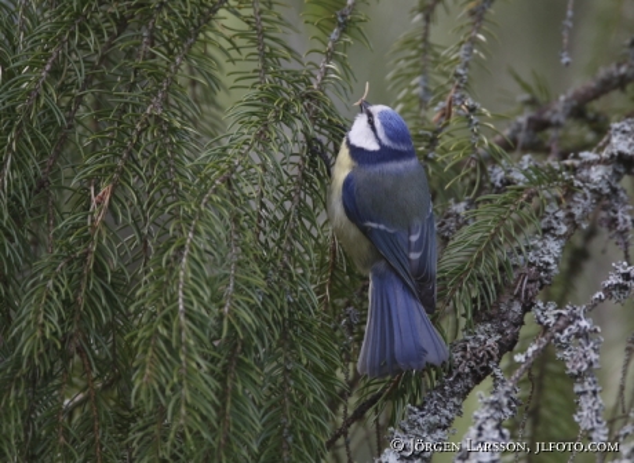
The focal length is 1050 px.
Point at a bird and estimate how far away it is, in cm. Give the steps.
Pixel: (387, 241)
Edge pixels: (363, 98), (404, 371)
Apparent size = √((404 - 363)² + (371 - 98)²) = 276 px
Physical size ≈ 11.0 cm
Distance = focal length × physical size / apparent size = 1050 × 11.0 / 276 = 41.8 cm
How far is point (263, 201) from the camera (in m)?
0.33
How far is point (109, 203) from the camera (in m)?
0.32
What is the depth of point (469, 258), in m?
0.36
